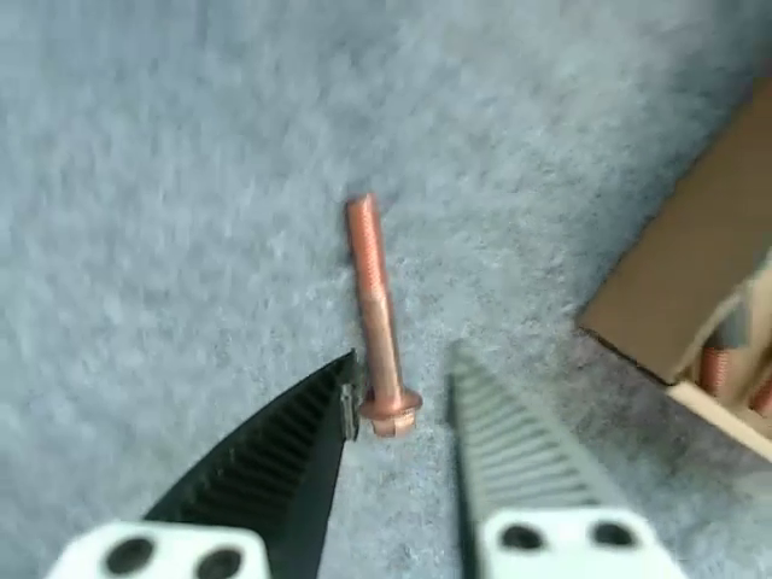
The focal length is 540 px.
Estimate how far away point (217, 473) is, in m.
0.092
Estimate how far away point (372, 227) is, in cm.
16.6
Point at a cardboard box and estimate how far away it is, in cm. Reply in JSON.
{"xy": [695, 259], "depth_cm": 16.0}
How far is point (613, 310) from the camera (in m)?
0.177
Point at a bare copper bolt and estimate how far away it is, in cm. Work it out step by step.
Location: (390, 404)
Endpoints: (377, 206), (392, 436)
Size in the image = sqrt((392 - 377)**2 + (436 - 206)**2) = 230 px
Physical size ~ 7.9 cm
Distance = focal length * physical size / size in the image = 540 * 7.9 / 230 = 18.5 cm
